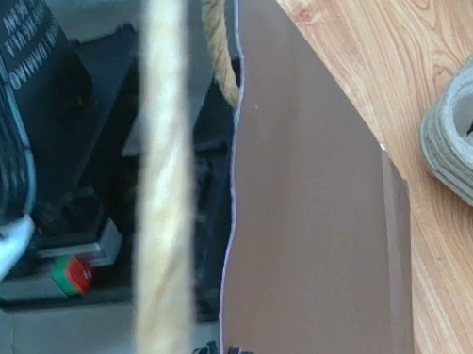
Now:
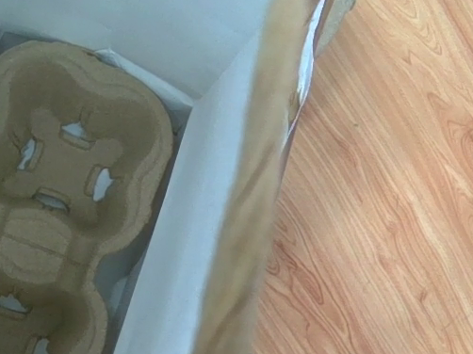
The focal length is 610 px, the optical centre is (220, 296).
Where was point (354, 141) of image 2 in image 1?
out of view
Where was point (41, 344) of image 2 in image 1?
out of view
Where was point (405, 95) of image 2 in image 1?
out of view
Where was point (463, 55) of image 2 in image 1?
out of view
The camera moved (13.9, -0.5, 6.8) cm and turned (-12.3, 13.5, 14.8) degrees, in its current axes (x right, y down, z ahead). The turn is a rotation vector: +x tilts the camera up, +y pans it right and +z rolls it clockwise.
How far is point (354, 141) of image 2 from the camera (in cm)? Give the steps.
In image 1: out of view, so can't triangulate
Depth ≈ 42.1 cm
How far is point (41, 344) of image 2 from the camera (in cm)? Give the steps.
In image 1: out of view, so can't triangulate
Depth ≈ 33.3 cm
